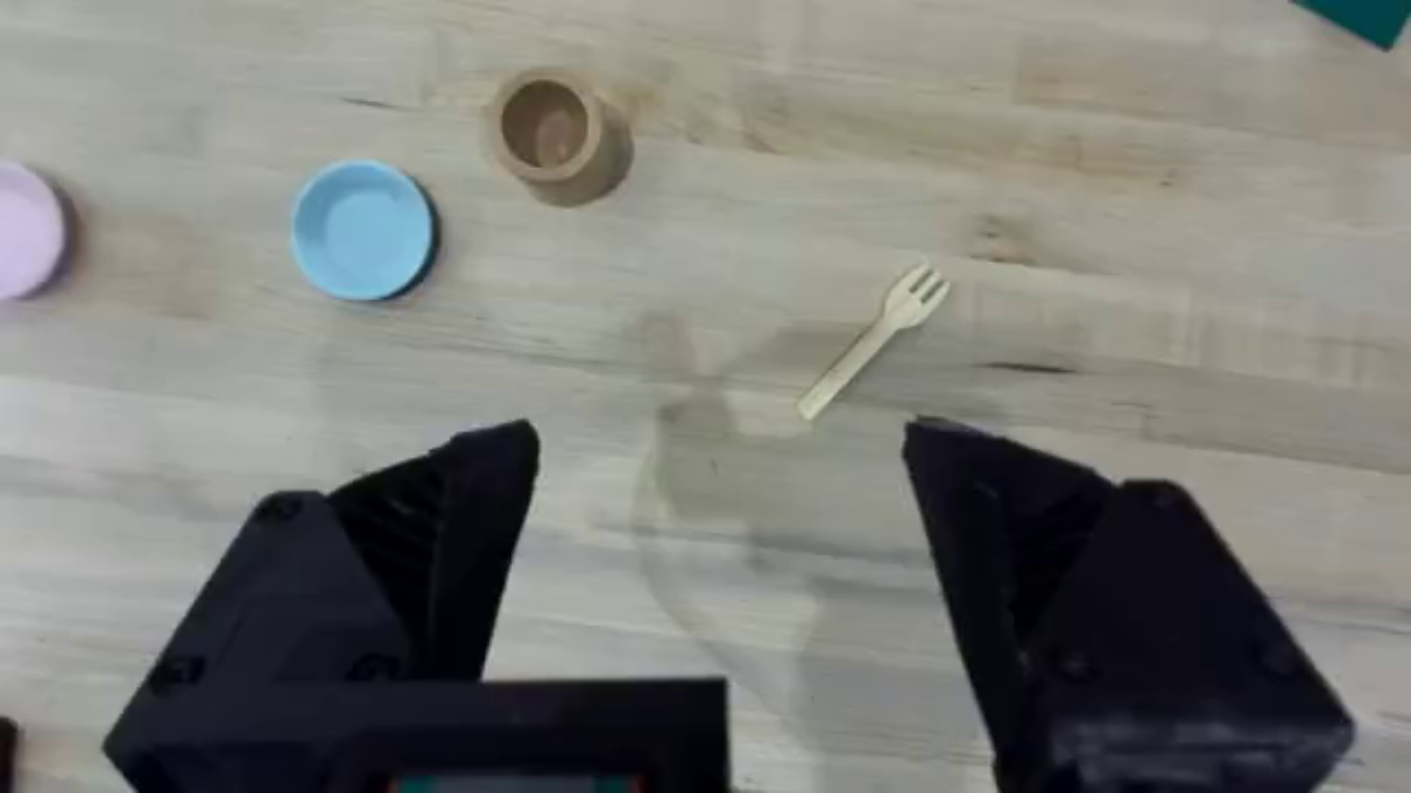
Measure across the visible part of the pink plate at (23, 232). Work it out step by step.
Actual size ≈ 6.6 cm
Edges: (36, 172), (36, 291)
Apparent size = 291 − 172 = 119 px
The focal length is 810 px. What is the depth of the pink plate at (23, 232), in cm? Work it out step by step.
Depth = focal length × actual size ÷ apparent size = 810 × 6.6 ÷ 119 = 44.9 cm
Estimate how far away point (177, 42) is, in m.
0.459
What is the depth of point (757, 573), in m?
0.464
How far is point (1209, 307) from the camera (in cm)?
46.1
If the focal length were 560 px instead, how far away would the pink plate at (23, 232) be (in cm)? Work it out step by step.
Depth = focal length × actual size ÷ apparent size = 560 × 6.6 ÷ 119 = 31.1 cm
